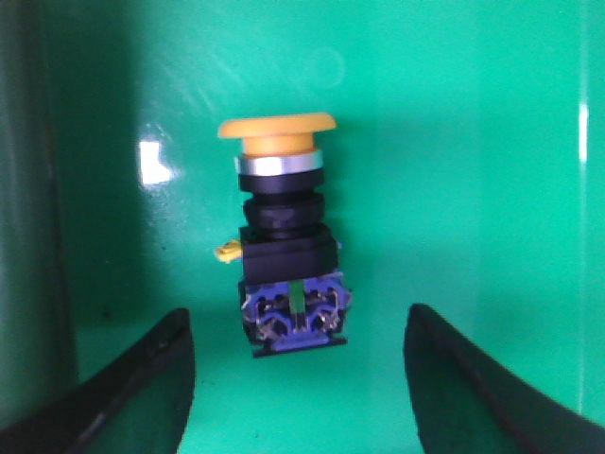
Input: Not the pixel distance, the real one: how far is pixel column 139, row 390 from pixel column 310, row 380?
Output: about 11.9 centimetres
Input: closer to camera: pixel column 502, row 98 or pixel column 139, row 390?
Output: pixel column 139, row 390
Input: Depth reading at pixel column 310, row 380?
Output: about 18.7 centimetres
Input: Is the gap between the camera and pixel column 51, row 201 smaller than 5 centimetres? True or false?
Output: false
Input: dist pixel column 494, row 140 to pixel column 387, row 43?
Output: about 5.9 centimetres
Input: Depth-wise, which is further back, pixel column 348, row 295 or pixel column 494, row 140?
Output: pixel column 494, row 140
